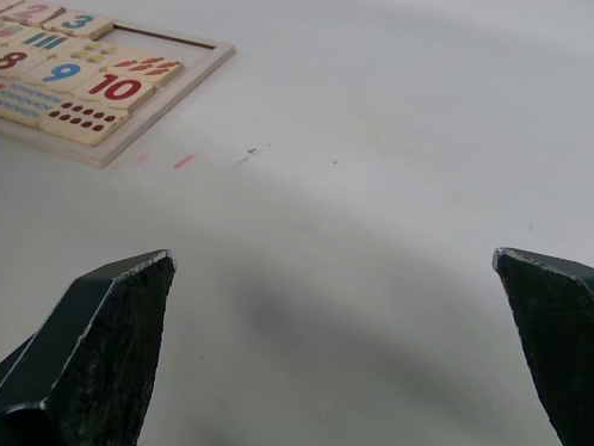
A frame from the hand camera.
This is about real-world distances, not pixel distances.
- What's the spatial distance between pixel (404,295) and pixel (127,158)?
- Just about 136 millimeters.
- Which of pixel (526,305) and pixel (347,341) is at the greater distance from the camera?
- Pixel (347,341) is farther.
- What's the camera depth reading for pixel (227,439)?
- About 121 millimeters from the camera.
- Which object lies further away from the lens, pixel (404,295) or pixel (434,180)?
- I think pixel (434,180).
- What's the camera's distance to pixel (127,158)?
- It's about 209 millimeters away.
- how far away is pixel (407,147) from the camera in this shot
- It's roughly 217 millimeters from the lens.
